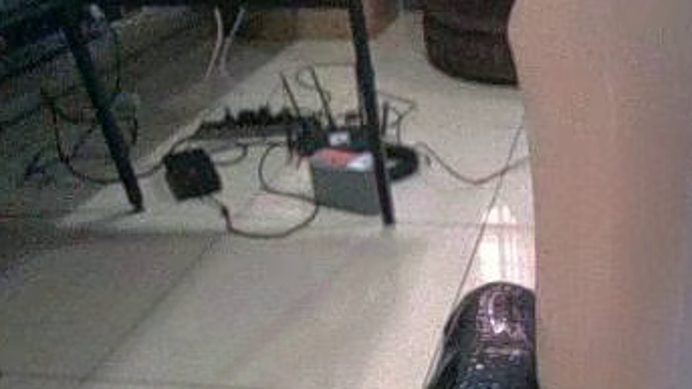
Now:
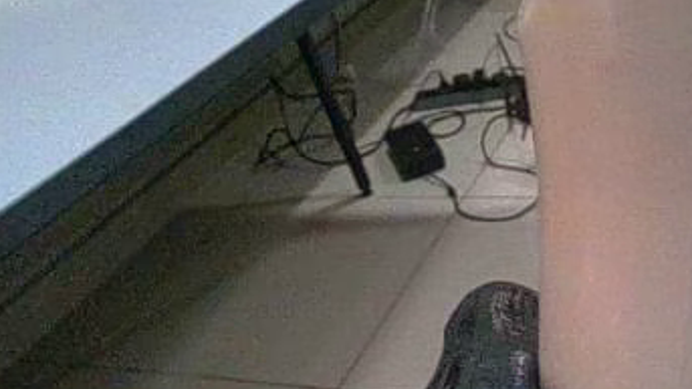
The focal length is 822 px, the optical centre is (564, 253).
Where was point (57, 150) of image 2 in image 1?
out of view
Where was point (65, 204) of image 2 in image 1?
out of view
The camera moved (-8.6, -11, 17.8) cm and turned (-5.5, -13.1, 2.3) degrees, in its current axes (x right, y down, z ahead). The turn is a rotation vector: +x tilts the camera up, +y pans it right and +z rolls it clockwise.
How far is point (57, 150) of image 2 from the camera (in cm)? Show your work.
In image 1: out of view, so can't triangulate
Estimated depth ≈ 40.8 cm
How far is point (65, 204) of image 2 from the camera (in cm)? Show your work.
In image 1: out of view, so can't triangulate
Estimated depth ≈ 39.7 cm
